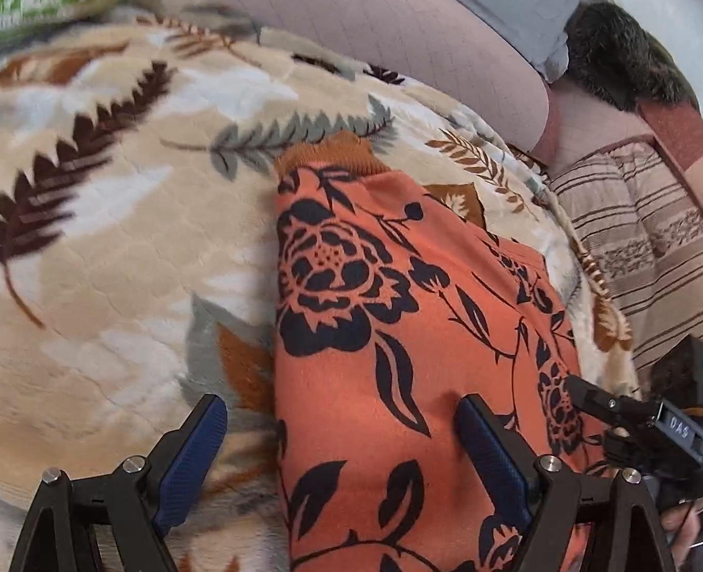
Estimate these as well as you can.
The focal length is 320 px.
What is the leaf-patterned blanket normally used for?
It is normally used to keep someone warm or to cover a bed.

Identify the one closer to the camera: the spot at <197, 442> or the spot at <213, 286>.
The spot at <197, 442>

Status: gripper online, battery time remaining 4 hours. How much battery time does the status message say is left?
4 hours

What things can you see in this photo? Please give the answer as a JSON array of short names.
["orange cloth with dark floral print", "beige leaf-patterned blanket", "gripper with blue finger pads", "second black gripper or device", "striped patterned fabric", "pink quilted fabric", "dark furry item", "part of a hand"]

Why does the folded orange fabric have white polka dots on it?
It doesn't have polka dots; it has a dark flower and leaf print.

